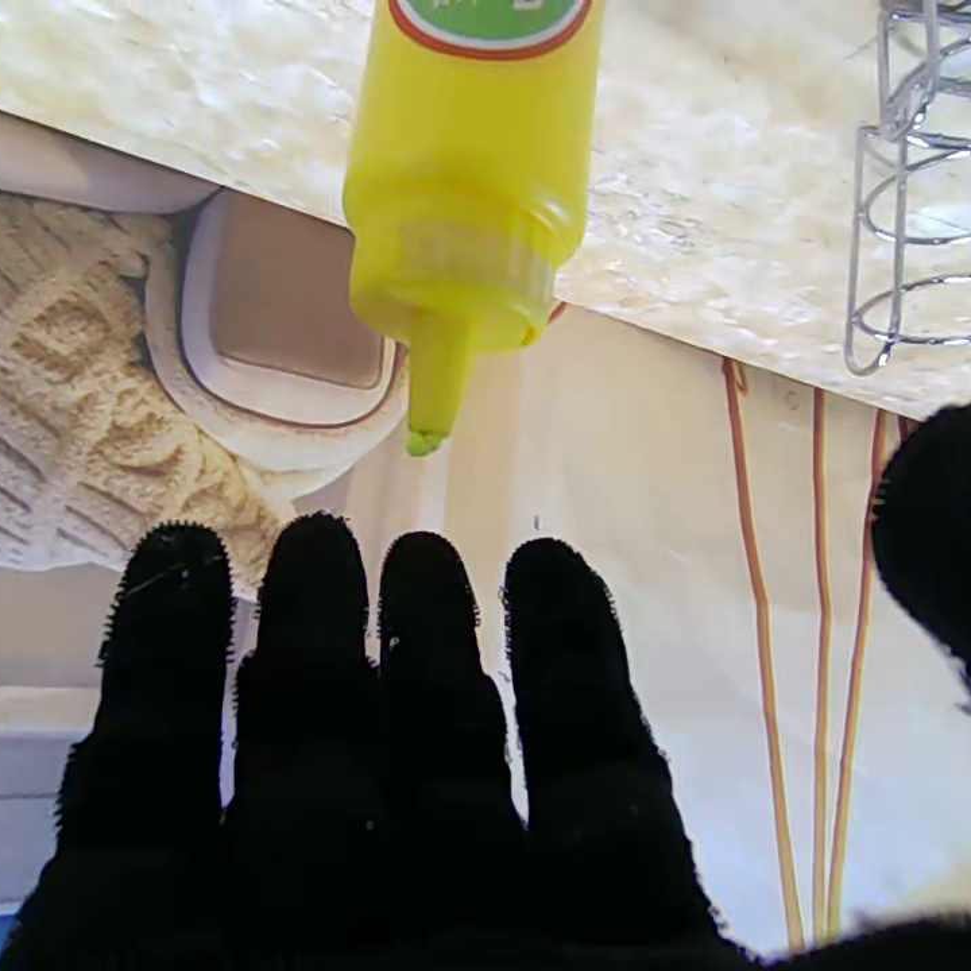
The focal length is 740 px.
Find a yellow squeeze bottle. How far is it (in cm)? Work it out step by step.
Location: (465, 177)
Opposite edges: (344, 213), (583, 235)
Size in pixels = √((583 - 344)² + (235 - 213)²) = 240 px
Actual size ≈ 4.4 cm
Depth = focal length × actual size / size in pixels = 740 × 4.4 / 240 = 13.6 cm
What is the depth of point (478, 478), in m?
0.395
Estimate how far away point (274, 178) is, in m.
0.355
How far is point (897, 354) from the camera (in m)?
0.485
